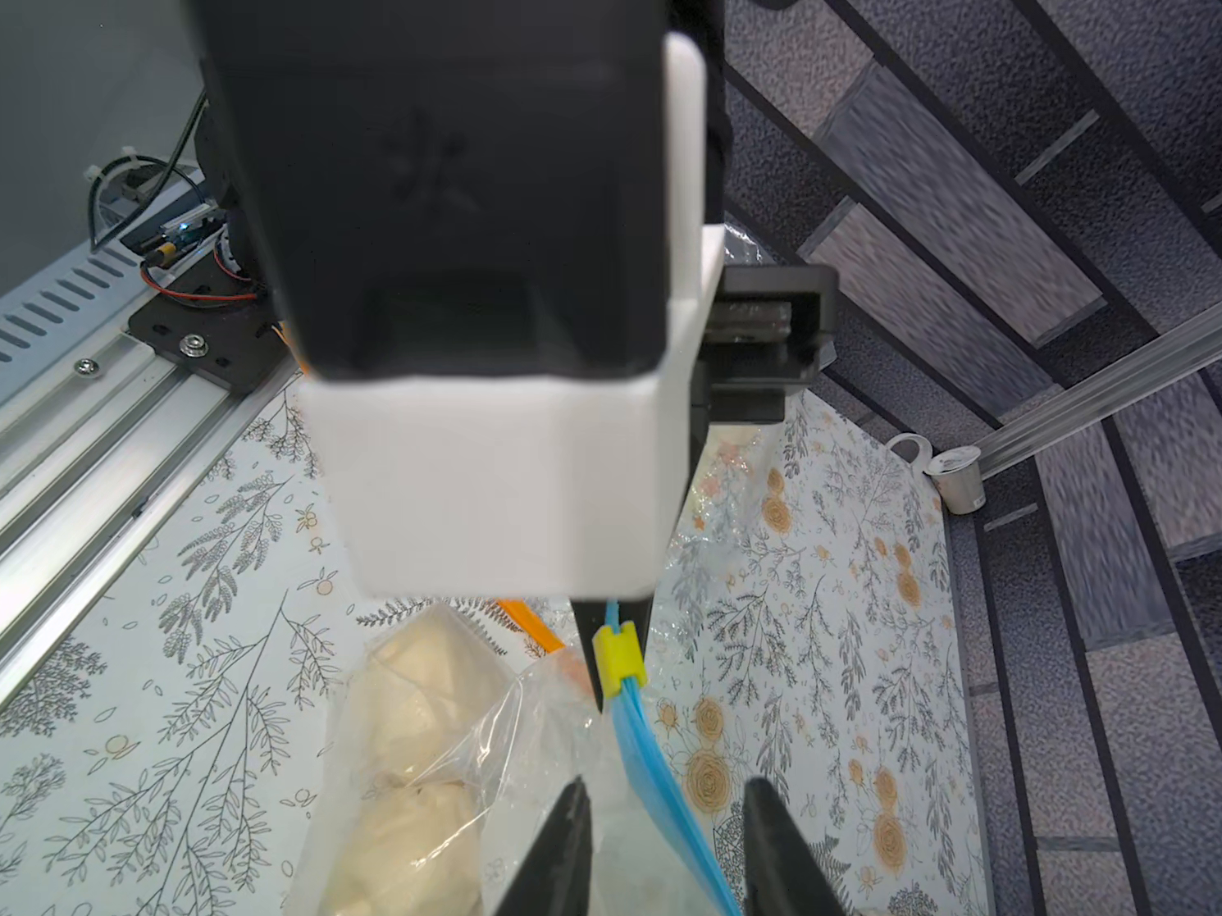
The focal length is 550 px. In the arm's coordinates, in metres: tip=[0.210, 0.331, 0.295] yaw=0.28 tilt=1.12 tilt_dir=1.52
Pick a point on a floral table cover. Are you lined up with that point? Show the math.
Floral table cover: pixel (97, 855)
Spot straight below the gripper: (383, 842)
Offset right in the image: about -0.113 m
Offset up in the image: about -0.007 m
Image right, in the arm's axes = (cos(yaw), sin(yaw)) = (cos(0.28), sin(0.28)) = (0.961, 0.276)
Image up, in the arm's axes = (-sin(yaw), cos(yaw)) = (-0.276, 0.961)
Move = offset right * image right + offset up * image up = -0.113 * (0.961, 0.276) + (-0.007) * (-0.276, 0.961) = (-0.107, -0.038) m
New position = tip + move = (0.210, 0.331) + (-0.107, -0.038) = (0.103, 0.293) m
Length of the move = sqrt((-0.107)^2 + (-0.038)^2) = 0.114 m
Lined up (within 0.02 m)? 0.114 >= 0.02, so no
